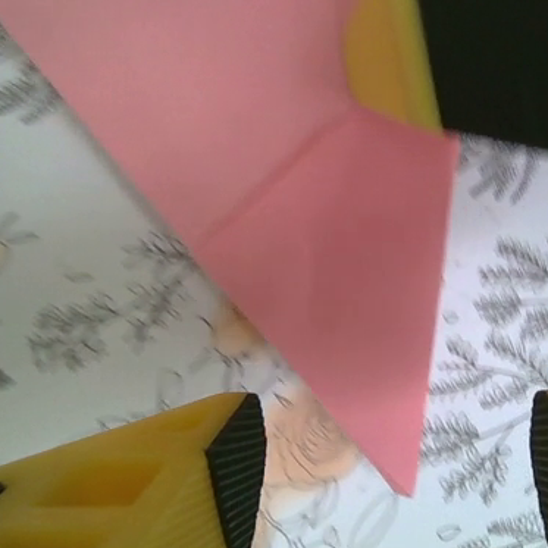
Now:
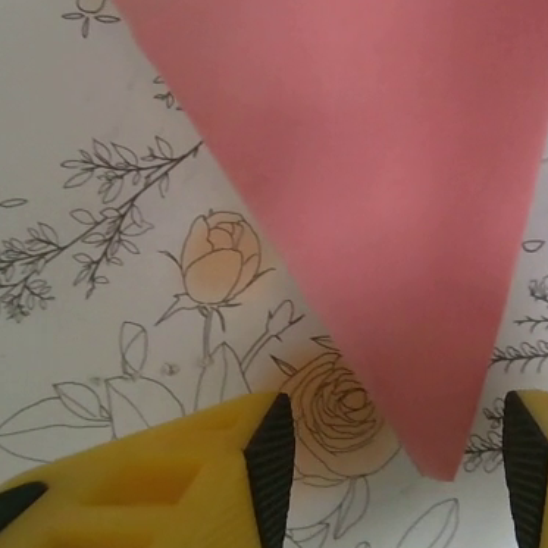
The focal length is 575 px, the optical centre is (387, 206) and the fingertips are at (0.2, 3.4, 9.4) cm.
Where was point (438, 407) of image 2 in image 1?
[388, 428]
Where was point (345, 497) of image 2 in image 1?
[322, 496]
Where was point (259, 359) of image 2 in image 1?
[265, 396]
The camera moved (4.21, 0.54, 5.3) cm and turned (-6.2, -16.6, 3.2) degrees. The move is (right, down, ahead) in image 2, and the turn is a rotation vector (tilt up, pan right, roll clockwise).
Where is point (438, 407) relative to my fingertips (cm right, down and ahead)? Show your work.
Same point in image 1: (388, 428)
Lens distortion: small
With the camera's turn undone = (388, 428) rotated by (6.2, 16.6, -3.2) degrees = (568, 362)
Shift in x = 568 - 438 = 130 px
Pixels from centre = 568 - 387 = 181 px
Depth = (focal length * move right - pixels from centre * move ahead) / shift = (575 * 4.21 - 181 * 5.3) / 130 = (2420.75 - 959.3) / 130 = 1461.45 / 130 = 11.2 cm
Right of the camera = (x - centre x) * depth / focal length = (438 - 387) * 11.2 / 575 = 1.0 cm
Down from the camera = (y - centre y) * depth / focal length = (407 - 206) * 11.2 / 575 = 3.9 cm
From the fingertips = (right, down, depth) - fingertips = (1.0, 3.9, 11.2) - (0.2, 3.4, 9.4) = (0.8, 0.5, 1.8) cm
Is that point where the fingertips would close? maybe
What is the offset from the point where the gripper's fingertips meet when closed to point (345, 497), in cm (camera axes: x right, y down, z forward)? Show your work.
Same point in image 1: (322, 496)
Lens distortion: small
With the camera's turn undone = (322, 496) rotated by (6.2, 16.6, -3.2) degrees = (503, 423)
Shift in x = 503 - 345 = 158 px
Pixels from centre = 503 - 387 = 116 px
Depth = (focal length * move right - pixels from centre * move ahead) / shift = (575 * 4.21 - 116 * 5.3) / 158 = (2420.75 - 614.8) / 158 = 1805.95 / 158 = 11.4 cm
Right of the camera = (x - centre x) * depth / focal length = (345 - 387) * 11.4 / 575 = -0.8 cm
Down from the camera = (y - centre y) * depth / focal length = (497 - 206) * 11.4 / 575 = 5.8 cm
From the fingertips = (right, down, depth) - fingertips = (-0.8, 5.8, 11.4) - (0.2, 3.4, 9.4) = (-1.0, 2.4, 2.0) cm
Is that point where the fingertips would close? no
